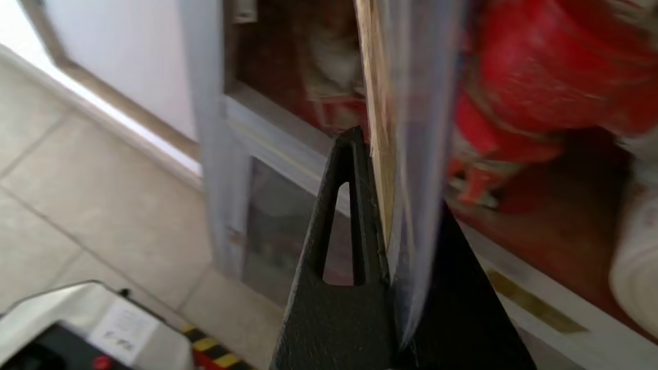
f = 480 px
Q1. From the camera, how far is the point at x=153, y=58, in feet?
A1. 3.1 ft

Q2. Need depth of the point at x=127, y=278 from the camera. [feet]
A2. 4.1 ft

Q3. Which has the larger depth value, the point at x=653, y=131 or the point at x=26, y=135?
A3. the point at x=26, y=135

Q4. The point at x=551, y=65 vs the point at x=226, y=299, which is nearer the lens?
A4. the point at x=551, y=65

